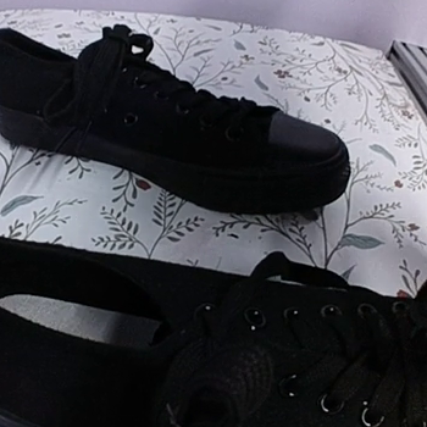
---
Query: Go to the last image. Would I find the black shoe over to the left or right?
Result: left
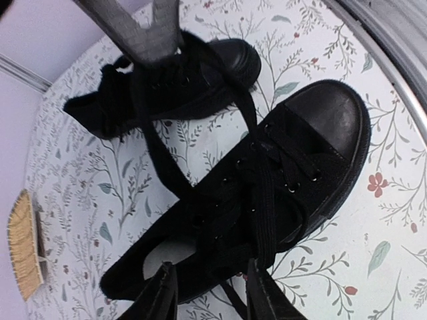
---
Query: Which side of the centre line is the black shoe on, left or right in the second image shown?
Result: right
